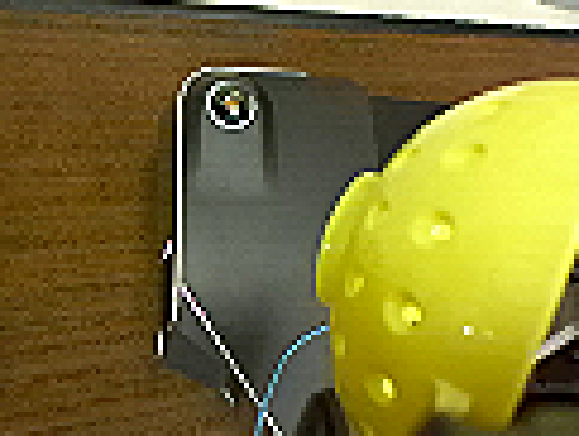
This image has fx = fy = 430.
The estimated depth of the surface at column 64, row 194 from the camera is 69.2 cm.
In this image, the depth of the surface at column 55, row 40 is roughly 71.7 cm.
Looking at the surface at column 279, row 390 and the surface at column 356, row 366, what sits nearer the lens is the surface at column 356, row 366.
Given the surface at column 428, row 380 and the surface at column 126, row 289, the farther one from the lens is the surface at column 126, row 289.
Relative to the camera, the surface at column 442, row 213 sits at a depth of 8.9 cm.
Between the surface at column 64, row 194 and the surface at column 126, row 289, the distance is 18.6 cm.
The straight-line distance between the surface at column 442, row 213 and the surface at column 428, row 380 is 3.4 cm.
